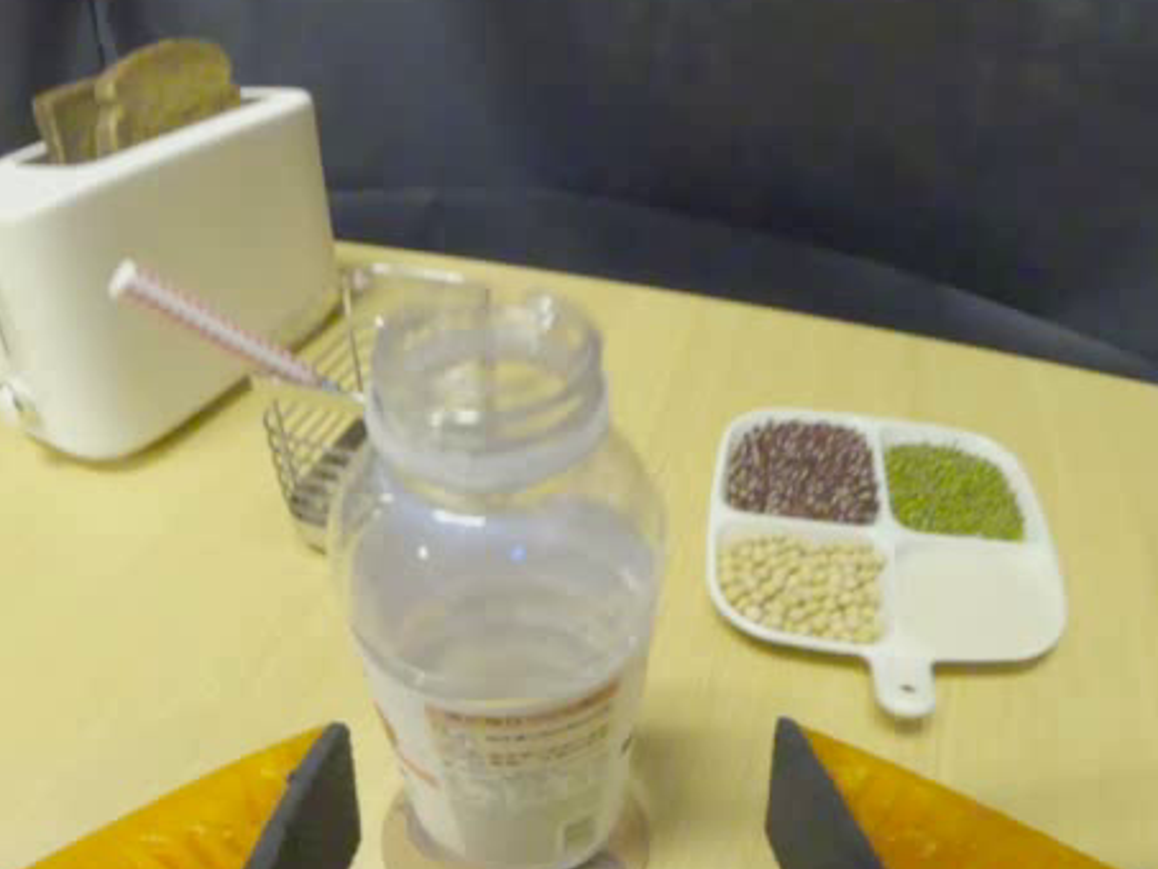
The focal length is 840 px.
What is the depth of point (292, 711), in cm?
28.0
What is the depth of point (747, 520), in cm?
33.9
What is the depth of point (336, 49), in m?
0.743
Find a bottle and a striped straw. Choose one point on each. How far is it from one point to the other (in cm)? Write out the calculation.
Bottle: at (494, 535), depth ≈ 12.7 cm
Striped straw: at (129, 284), depth ≈ 24.5 cm
Difference in the image plane ≈ 15.5 cm
Depth difference = 24.5 - 12.7 = 11.8 cm
Straight-line distance = sqrt(difference in the image plane^2 + depth difference^2) = sqrt(15.5^2 + 11.8^2) = 19.5 cm
